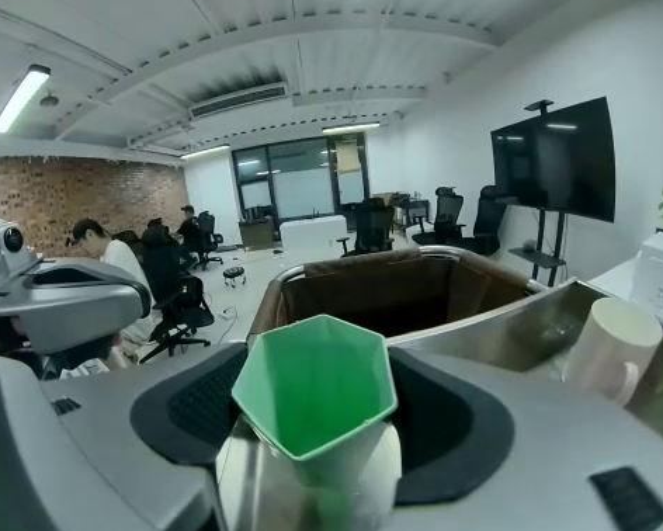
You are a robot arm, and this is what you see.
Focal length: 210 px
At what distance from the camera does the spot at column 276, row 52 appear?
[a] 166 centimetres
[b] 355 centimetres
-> [a]
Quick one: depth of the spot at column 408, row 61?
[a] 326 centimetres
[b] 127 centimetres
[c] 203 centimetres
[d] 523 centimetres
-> [c]
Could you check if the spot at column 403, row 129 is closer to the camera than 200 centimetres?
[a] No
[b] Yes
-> [a]
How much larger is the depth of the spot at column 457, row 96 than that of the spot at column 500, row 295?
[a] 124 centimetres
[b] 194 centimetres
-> [b]
